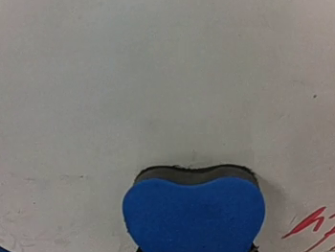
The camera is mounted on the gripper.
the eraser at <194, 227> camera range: 8.2 cm
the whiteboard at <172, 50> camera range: 7.3 cm
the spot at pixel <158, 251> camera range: 8.5 cm
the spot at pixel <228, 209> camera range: 8.0 cm
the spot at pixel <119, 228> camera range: 12.5 cm
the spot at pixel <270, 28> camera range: 6.8 cm
